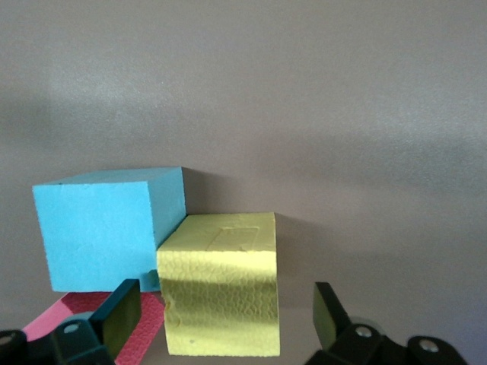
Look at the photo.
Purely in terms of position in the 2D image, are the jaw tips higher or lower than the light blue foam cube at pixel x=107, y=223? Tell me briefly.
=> In the 2D image, the jaw tips appear lower than the light blue foam cube at pixel x=107, y=223.
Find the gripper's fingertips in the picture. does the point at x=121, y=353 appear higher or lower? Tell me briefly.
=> The point at x=121, y=353 is lower in the picture.
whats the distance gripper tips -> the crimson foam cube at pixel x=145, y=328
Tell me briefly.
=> Looks like 7.1 centimeters.
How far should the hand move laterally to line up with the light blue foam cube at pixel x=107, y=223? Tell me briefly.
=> Probably 5.9 centimeters to the left.
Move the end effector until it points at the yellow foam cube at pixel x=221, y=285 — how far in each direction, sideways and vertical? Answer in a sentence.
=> Correction is 0.1 centimeters to the left and 1.5 centimeters up.
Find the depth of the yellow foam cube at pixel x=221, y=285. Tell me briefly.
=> Roughly 14.4 centimeters.
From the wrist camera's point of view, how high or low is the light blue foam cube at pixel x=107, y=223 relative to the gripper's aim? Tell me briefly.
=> Should be 4.4 centimeters up.
